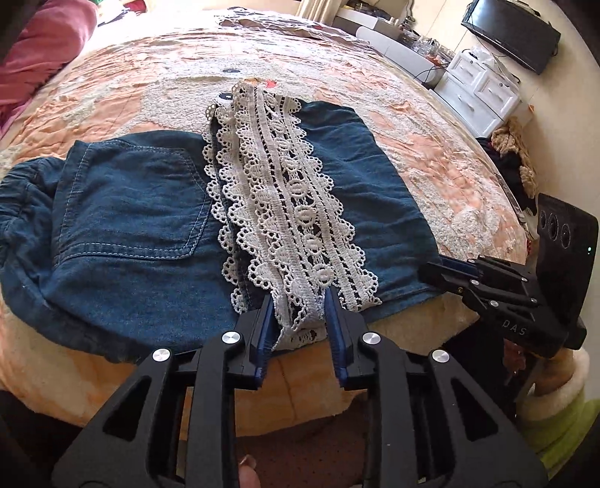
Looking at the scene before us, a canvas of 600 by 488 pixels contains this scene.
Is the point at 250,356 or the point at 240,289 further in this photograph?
the point at 240,289

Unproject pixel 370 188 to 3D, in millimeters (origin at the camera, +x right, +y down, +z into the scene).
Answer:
(59, -42, 182)

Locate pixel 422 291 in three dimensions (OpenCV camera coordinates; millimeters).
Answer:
(94, 39, 157)

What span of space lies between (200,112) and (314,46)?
590 millimetres

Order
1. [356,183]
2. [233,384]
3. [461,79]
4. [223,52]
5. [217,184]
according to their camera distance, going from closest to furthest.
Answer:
1. [233,384]
2. [217,184]
3. [356,183]
4. [223,52]
5. [461,79]

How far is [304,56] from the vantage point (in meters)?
0.437

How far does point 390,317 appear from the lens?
15.5 cm

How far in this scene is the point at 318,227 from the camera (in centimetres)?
14.4

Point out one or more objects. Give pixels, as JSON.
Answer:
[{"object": "TV", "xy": [510, 29]}, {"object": "white lace strip", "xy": [284, 202]}]

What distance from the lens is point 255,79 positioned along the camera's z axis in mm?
292

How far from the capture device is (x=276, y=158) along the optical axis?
0.499ft

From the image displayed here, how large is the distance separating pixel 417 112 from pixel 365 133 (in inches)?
11.70

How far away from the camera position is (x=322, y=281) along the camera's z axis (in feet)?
0.413

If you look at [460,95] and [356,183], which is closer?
[356,183]

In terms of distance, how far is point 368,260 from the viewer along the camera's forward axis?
15.0 centimetres

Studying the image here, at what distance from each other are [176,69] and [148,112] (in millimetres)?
162

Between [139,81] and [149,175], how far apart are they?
276 mm

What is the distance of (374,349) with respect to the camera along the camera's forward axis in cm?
6.9
